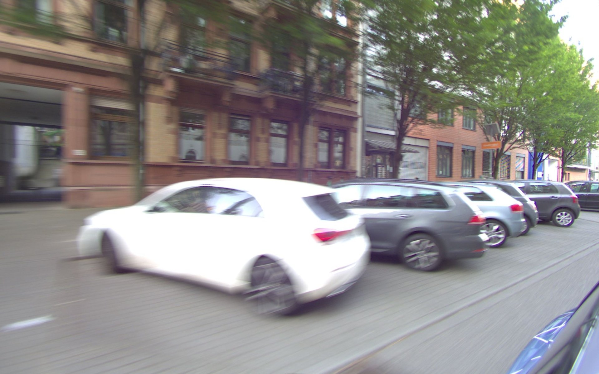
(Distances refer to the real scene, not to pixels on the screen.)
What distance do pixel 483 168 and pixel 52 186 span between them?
2890 cm

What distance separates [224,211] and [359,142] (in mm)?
14557

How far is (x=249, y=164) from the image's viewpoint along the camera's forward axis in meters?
13.1

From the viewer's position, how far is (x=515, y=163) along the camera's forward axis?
1179 inches

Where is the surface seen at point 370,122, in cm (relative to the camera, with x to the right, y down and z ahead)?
(444, -346, 1836)

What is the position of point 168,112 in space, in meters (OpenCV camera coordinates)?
(-4.60, -2.47, 11.23)

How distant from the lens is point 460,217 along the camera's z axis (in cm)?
499

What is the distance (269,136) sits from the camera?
54.9 feet

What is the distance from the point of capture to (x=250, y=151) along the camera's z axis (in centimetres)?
1351

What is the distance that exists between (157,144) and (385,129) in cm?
1330

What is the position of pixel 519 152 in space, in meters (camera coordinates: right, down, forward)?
(22.12, -2.93, 30.56)

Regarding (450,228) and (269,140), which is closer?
(450,228)

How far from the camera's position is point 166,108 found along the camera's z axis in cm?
1121

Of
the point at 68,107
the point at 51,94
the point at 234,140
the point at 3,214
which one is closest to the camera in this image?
the point at 3,214

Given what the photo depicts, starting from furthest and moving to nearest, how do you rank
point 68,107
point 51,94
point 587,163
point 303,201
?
point 587,163 → point 51,94 → point 68,107 → point 303,201

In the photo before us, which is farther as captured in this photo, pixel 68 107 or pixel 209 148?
pixel 209 148

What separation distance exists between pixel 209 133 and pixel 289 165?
4.06m

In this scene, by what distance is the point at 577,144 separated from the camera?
2729cm

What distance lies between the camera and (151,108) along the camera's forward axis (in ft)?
36.0

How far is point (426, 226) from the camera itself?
5.03m

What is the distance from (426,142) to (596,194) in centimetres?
903

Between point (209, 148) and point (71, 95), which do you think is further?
point (209, 148)

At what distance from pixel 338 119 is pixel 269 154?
15.5 feet
